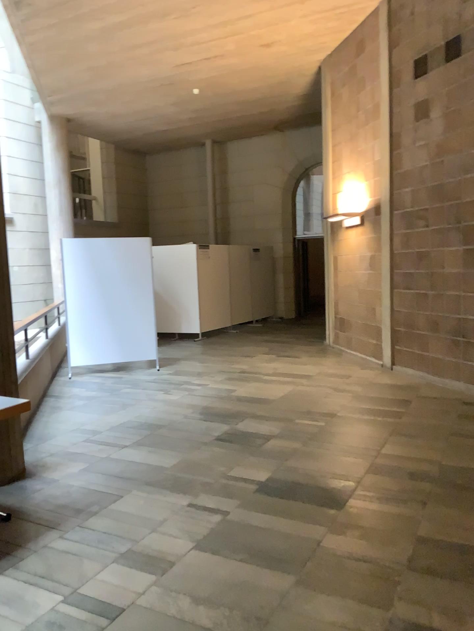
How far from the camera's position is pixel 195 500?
335 centimetres

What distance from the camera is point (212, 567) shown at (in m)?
2.61

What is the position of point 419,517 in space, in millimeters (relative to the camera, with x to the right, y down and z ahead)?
(1055, 1186, 3047)

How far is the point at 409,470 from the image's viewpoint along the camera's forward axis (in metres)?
3.70

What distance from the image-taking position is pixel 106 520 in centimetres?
313

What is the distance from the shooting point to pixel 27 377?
14.0ft

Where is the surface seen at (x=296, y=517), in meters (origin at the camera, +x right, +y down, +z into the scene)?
(0.34, 1.20, 3.09)

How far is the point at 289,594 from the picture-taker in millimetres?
2389

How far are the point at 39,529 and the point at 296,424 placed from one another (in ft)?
8.00

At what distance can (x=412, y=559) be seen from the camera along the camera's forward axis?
104 inches

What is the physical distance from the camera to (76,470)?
12.7 ft

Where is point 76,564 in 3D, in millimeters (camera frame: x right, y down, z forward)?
(-821, 1278, 2670)

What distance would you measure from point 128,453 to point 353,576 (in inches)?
86.6

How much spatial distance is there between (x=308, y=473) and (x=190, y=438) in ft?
3.92

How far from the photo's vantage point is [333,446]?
4.22m
